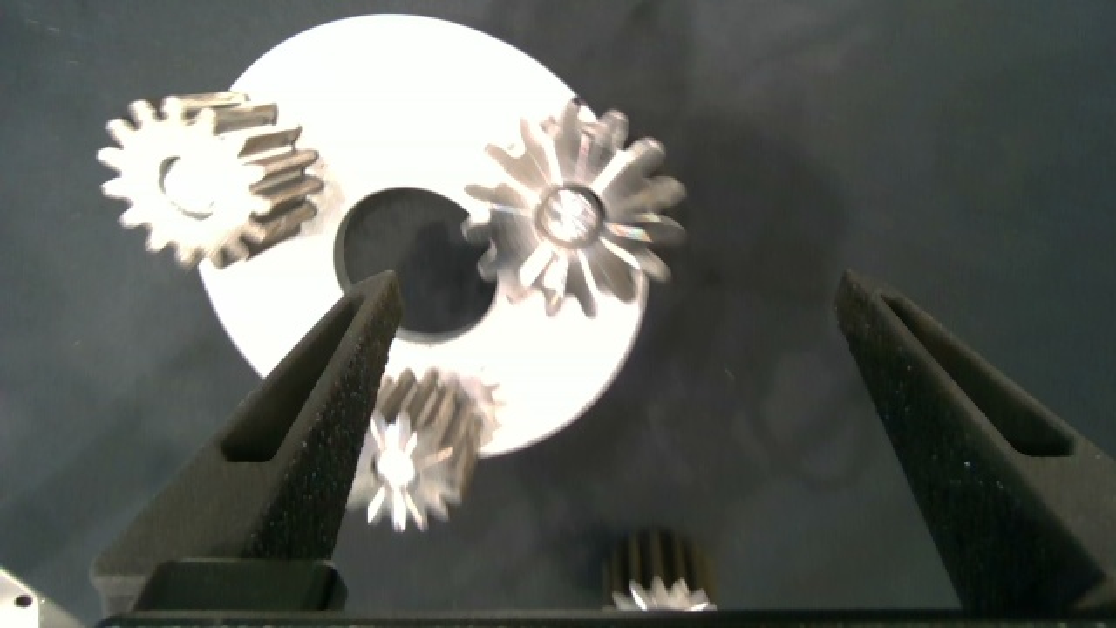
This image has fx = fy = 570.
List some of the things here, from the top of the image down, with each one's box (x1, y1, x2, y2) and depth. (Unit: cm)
white ring plate: [201, 16, 647, 455], 15.1 cm
silver metal gear: [98, 92, 323, 269], 13.7 cm
silver metal gear: [462, 99, 685, 316], 12.4 cm
silver metal gear: [349, 370, 492, 532], 17.1 cm
silver metal gear: [614, 577, 717, 612], 19.4 cm

